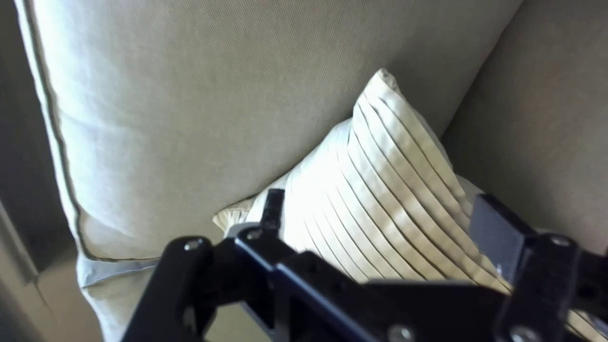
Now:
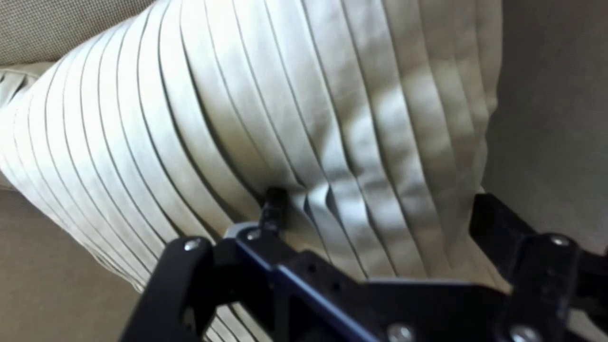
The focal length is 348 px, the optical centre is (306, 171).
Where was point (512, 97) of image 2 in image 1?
[529, 122]
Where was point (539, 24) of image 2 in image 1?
[534, 66]
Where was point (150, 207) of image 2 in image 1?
hidden
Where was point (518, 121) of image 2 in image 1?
[540, 139]
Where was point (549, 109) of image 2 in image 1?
[560, 127]
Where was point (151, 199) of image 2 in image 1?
hidden
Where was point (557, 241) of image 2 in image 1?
on the gripper
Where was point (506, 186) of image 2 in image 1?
[545, 189]
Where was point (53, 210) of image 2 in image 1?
hidden
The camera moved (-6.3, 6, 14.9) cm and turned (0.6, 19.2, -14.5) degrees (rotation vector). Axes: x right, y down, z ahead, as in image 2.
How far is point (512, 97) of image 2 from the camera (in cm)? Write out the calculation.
In image 1: (529, 122)
Lens distortion: small
Corrected for the turn = (529, 122) rotated by (-0.6, -19.2, 14.5) degrees = (394, 168)
Shift in x = 394 - 512 = -118 px
Pixels from centre = 394 - 306 = 88 px
Depth = (focal length * move right - pixels from centre * move ahead) / shift = (348 * (-6.3) - 88 * 14.9) / (-118) = (-2192.4 - 1311.2) / (-118) = -3503.6 / (-118) = 29.7 cm
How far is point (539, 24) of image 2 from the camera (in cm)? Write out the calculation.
In image 1: (534, 66)
Lens distortion: small
Corrected for the turn = (534, 66) rotated by (-0.6, -19.2, 14.5) degrees = (408, 123)
Shift in x = 408 - 539 = -131 px
Pixels from centre = 408 - 306 = 102 px
Depth = (focal length * move right - pixels from centre * move ahead) / shift = (348 * (-6.3) - 102 * 14.9) / (-131) = (-2192.4 - 1519.8) / (-131) = -3712.2 / (-131) = 28.3 cm
